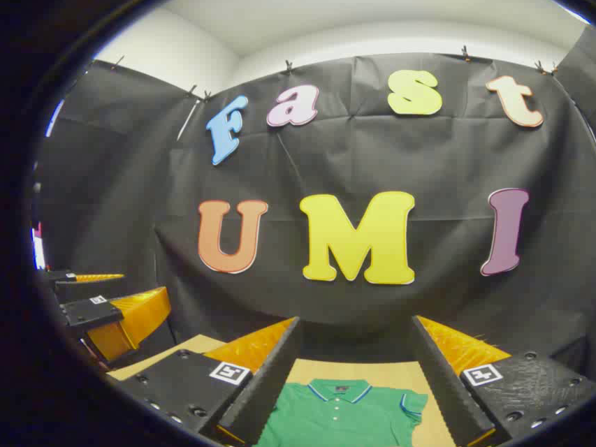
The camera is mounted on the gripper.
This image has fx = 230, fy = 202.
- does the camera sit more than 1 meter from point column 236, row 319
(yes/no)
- no
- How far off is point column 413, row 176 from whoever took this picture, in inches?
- 22.9 inches
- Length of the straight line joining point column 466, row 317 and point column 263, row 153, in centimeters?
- 97.0 centimeters
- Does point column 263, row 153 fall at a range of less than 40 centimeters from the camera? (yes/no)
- no
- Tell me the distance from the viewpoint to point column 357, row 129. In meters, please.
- 0.668 meters
